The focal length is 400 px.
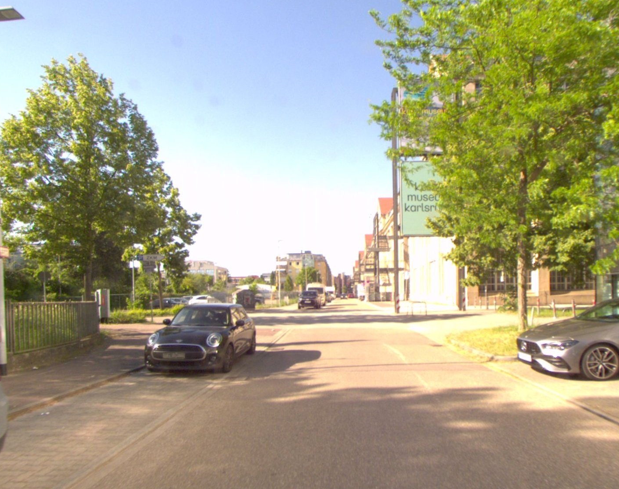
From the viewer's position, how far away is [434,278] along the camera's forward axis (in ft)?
143

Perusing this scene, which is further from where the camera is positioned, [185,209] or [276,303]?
[276,303]

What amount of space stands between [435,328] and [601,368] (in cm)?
1110

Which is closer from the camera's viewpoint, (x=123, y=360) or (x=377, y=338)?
(x=123, y=360)

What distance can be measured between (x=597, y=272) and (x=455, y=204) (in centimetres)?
623

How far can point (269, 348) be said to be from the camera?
12947 mm

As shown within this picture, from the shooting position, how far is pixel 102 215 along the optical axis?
22.1 meters

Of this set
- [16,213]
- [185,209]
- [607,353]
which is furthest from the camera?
[185,209]

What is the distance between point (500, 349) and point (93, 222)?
2004cm

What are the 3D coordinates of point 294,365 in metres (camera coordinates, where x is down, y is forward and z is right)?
(3.00, 9.55, -0.33)

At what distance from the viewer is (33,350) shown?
9338mm

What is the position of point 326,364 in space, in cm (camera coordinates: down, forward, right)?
(294, 938, 44)

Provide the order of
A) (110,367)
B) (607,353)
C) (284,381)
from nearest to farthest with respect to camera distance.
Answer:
1. (607,353)
2. (284,381)
3. (110,367)

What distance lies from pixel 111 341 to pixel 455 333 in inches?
481

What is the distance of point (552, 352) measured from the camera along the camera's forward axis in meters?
6.45

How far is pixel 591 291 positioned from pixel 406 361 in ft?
101

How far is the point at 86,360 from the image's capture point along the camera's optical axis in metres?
10.5

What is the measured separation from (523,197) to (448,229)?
10995 mm

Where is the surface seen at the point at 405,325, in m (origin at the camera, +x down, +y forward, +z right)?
(4.04, 19.18, 4.85)

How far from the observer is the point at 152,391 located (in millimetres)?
7362

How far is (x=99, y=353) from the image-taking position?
37.7 ft

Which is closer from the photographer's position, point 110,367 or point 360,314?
point 110,367

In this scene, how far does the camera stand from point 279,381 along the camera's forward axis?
775 cm
